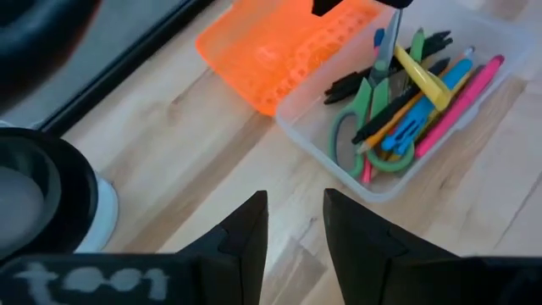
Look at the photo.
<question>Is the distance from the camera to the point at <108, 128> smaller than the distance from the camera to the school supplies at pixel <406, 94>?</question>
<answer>No</answer>
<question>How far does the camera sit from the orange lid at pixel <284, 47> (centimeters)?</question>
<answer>Approx. 33.9 cm</answer>
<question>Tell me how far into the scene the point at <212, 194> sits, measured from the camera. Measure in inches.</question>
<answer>Approx. 11.0 in</answer>
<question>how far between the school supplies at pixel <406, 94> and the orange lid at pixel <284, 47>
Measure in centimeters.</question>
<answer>Approx. 16.3 cm</answer>
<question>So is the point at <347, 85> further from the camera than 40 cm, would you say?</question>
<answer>No</answer>
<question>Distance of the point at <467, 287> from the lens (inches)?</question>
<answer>Approx. 1.5 in</answer>
